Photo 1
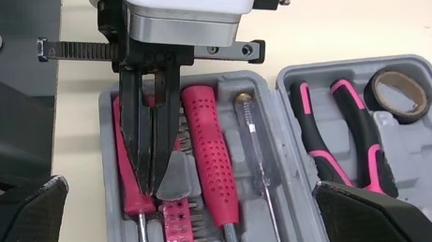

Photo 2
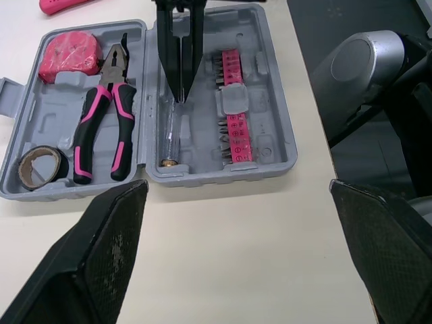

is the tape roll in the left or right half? left
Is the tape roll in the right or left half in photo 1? right
